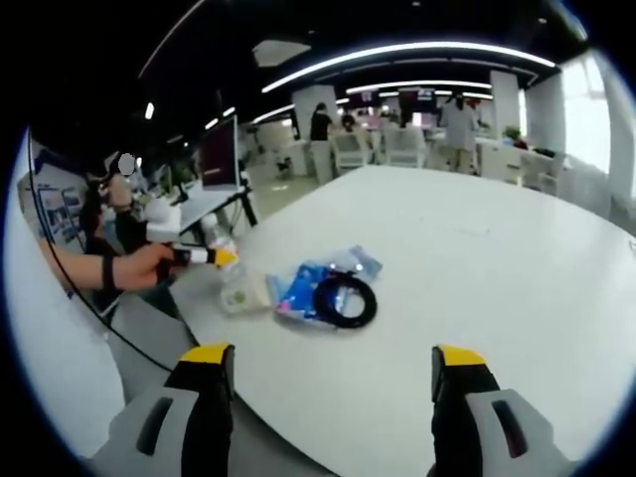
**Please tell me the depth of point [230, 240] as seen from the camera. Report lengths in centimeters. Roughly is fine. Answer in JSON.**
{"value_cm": 40}

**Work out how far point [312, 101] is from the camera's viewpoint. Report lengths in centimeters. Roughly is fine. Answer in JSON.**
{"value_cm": 414}

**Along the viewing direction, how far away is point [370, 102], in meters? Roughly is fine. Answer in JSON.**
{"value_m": 2.75}

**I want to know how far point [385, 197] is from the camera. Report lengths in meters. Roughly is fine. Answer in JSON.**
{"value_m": 0.73}

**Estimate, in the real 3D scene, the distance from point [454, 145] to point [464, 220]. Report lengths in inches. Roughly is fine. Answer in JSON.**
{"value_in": 92}

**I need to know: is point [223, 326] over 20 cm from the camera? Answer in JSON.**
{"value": true}

